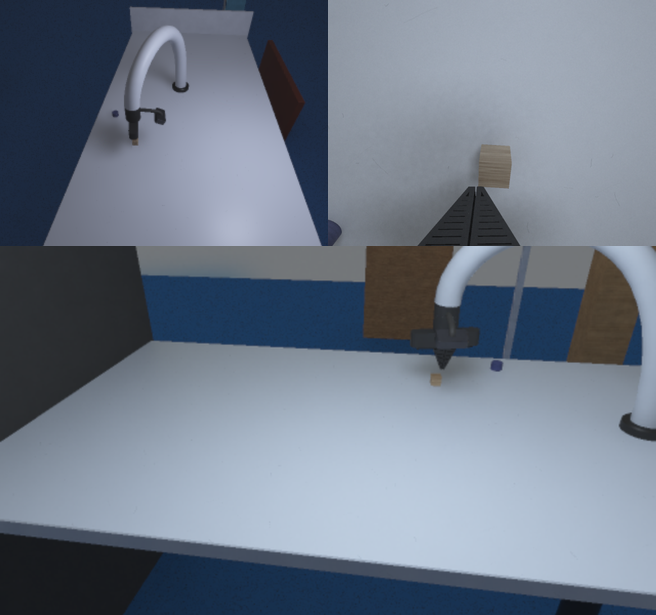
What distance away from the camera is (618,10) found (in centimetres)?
11.8

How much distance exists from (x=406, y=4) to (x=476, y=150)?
0.113m

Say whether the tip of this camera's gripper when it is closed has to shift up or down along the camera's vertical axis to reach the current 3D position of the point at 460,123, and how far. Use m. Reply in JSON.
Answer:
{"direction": "up", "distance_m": 0.046}

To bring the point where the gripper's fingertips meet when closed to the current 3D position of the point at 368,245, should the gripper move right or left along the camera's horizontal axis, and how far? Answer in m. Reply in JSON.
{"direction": "left", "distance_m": 0.131}

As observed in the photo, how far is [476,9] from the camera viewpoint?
12.0 centimetres

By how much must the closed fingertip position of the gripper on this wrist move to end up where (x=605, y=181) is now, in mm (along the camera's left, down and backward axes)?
(-112, 7, -46)

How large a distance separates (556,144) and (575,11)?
9.5cm

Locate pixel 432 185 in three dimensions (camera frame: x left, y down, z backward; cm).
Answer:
(5.6, 5.9, -18.3)

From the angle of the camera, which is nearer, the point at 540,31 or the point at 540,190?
the point at 540,31

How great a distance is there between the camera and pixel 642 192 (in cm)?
17.9

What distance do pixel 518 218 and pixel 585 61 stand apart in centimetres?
15.7

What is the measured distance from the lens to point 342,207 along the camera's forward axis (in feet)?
0.652

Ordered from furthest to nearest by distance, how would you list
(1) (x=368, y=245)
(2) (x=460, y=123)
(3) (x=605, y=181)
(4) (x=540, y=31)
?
(1) (x=368, y=245) → (3) (x=605, y=181) → (2) (x=460, y=123) → (4) (x=540, y=31)

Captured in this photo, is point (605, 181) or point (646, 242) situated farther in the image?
point (646, 242)

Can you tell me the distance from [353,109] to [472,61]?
100 mm

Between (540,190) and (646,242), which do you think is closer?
(540,190)

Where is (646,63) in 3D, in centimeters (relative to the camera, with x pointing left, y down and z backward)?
(-10.4, -4.0, -13.1)

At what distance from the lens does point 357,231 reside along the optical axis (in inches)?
8.43

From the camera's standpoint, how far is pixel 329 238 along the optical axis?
0.647ft

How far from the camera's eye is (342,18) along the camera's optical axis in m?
0.124

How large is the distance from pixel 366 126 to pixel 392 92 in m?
0.040

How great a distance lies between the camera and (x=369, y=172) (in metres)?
0.178

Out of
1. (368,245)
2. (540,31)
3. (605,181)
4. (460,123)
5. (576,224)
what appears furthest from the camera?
(368,245)

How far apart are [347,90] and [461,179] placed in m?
0.114

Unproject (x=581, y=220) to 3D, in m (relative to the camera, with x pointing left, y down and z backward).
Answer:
(-0.091, 0.098, -0.197)

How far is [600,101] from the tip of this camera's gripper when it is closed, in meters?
0.110

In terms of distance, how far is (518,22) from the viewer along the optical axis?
122 mm
